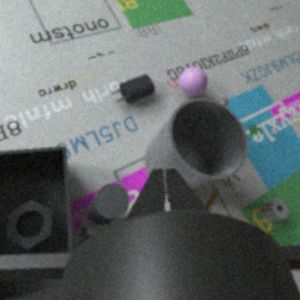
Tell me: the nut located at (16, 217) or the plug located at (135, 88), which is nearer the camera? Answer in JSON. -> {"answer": "nut"}
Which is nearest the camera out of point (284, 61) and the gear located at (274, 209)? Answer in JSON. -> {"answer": "gear located at (274, 209)"}
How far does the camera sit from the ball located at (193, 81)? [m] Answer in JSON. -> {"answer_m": 0.36}
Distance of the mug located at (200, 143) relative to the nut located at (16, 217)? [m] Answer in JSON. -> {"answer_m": 0.23}
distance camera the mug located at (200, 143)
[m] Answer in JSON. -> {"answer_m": 0.37}
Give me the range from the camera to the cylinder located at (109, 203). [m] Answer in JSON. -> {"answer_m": 0.25}
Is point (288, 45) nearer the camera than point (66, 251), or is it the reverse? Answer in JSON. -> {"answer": "point (66, 251)"}
